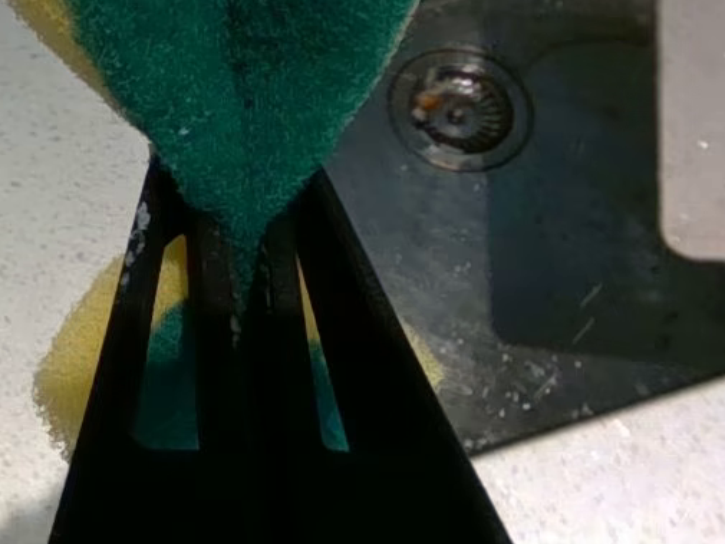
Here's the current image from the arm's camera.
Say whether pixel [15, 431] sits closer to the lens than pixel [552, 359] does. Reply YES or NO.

YES

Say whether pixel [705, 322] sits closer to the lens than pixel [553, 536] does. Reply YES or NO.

NO

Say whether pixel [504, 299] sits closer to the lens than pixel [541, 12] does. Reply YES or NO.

YES

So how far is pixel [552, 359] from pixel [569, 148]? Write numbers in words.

Eighteen centimetres

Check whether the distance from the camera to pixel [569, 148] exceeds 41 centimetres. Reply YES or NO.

YES

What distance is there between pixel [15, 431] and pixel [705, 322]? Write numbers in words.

Fifty-one centimetres

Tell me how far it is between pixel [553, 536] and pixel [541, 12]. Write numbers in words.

Fifty-three centimetres

